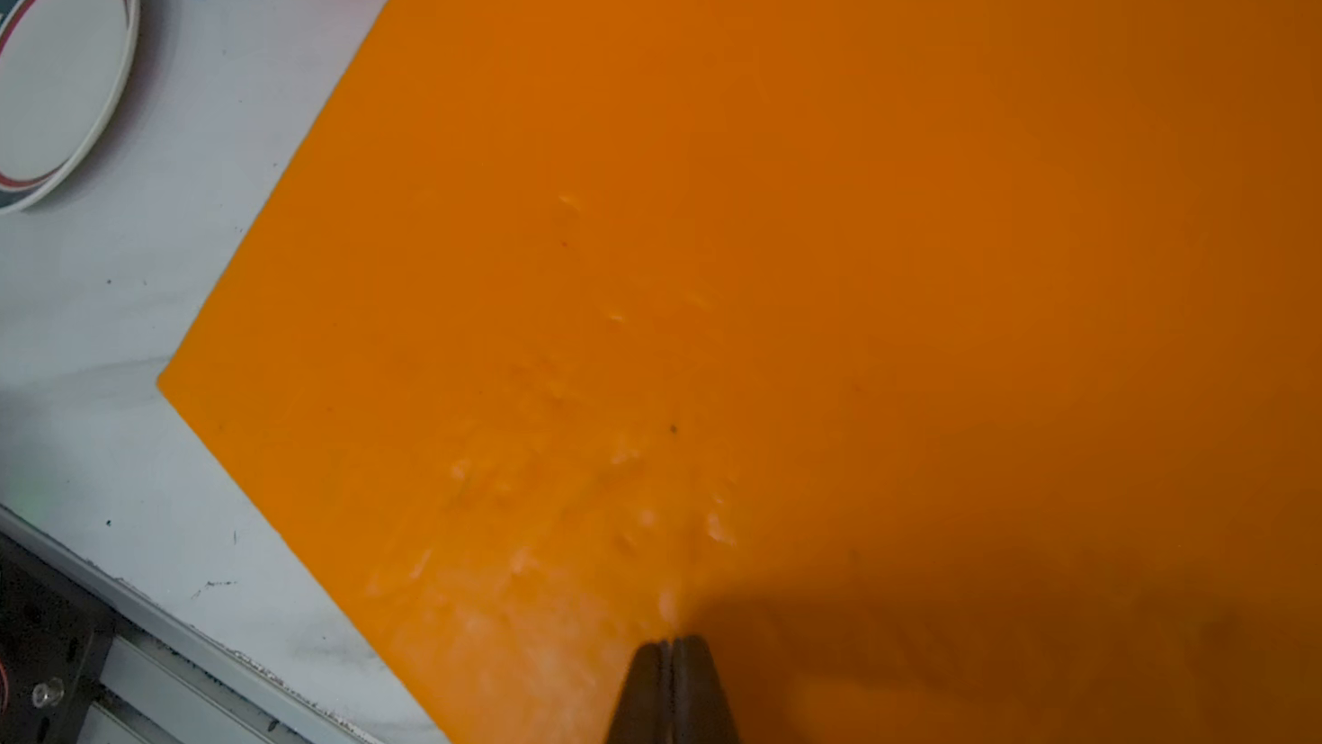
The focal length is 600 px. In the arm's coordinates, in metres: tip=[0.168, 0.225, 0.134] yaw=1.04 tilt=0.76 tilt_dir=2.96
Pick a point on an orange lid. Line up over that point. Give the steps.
Orange lid: pixel (952, 253)
Spot straight below the gripper: (681, 670)
Gap right in the image ~ 0.044 m
Gap up in the image ~ 0.059 m
Image right, in the arm's axes = (cos(yaw), sin(yaw)) = (cos(1.04), sin(1.04)) = (0.506, 0.862)
Image up, in the arm's axes = (-sin(yaw), cos(yaw)) = (-0.862, 0.506)
Move = gap right * image right + gap up * image up = 0.044 * (0.506, 0.862) + 0.059 * (-0.862, 0.506) = (-0.029, 0.068) m
Goal = tip + move = (0.168, 0.225) + (-0.029, 0.068) = (0.139, 0.293) m
Length of the move = sqrt((-0.029)**2 + 0.068**2) = 0.074 m
Lined up before moving (within 0.02 m)? 0.074 >= 0.02, so no
